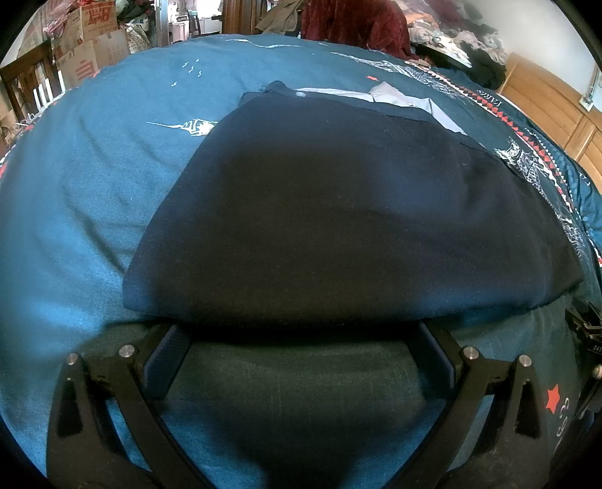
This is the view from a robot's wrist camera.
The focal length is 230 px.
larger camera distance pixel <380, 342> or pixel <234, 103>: Pixel <234, 103>.
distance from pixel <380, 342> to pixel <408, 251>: 4.3cm.
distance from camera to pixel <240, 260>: 8.9cm.
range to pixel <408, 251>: 9.6cm.
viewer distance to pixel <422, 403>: 7.2cm.
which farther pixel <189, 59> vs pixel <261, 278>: Pixel <189, 59>.
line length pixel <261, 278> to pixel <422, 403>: 8.8cm.
